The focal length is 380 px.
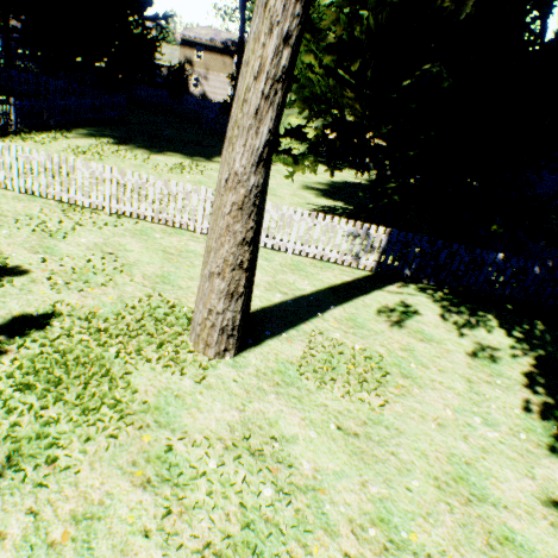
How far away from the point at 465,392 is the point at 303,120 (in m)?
8.00

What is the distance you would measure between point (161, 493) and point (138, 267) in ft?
16.1

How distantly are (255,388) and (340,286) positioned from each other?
4.17 metres

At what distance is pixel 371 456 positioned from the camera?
5.12 meters

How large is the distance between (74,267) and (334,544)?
647 centimetres

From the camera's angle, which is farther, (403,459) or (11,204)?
(11,204)

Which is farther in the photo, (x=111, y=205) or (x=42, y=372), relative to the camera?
(x=111, y=205)

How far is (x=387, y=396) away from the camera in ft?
20.2

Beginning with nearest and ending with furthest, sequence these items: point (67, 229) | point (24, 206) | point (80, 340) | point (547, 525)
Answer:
point (547, 525), point (80, 340), point (67, 229), point (24, 206)

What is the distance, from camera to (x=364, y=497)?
461 centimetres

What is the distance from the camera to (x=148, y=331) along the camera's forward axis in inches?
250

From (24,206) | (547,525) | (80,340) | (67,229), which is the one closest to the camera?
(547,525)

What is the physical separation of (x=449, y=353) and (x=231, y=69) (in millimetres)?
49441

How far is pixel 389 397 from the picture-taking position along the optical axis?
242 inches

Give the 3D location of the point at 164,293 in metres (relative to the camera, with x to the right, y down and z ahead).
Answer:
(-2.21, 0.24, 7.40)

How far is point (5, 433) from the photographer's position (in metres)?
4.37

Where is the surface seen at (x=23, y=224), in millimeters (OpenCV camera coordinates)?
(-5895, -1294, 8654)

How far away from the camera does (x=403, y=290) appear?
31.7 ft

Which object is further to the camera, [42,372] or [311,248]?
[311,248]

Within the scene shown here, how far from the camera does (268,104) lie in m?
4.44

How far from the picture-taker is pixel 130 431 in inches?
186

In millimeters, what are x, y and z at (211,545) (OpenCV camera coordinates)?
(-649, 2513, 3857)

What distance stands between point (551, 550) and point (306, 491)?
9.22 feet
